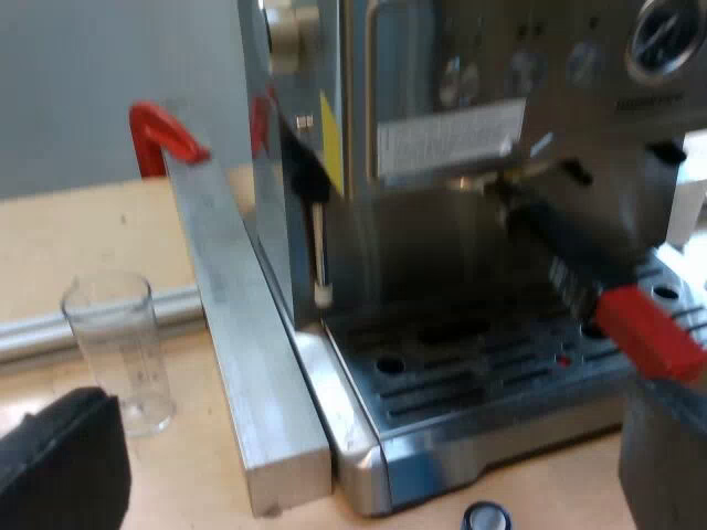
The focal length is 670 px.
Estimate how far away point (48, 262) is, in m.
0.61
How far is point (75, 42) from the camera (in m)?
0.81
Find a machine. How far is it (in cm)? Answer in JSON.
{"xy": [450, 367], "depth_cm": 43.5}
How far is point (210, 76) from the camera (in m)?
0.89
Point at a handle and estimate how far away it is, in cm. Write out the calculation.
Pixel: (658, 347)
Endpoints: (628, 356), (667, 317)
Apparent size = √((667 − 628)² + (356 − 317)²) = 55 px
True size ≈ 2.2 cm
Depth = focal length × true size ÷ apparent size = 670 × 2.2 ÷ 55 = 26.8 cm
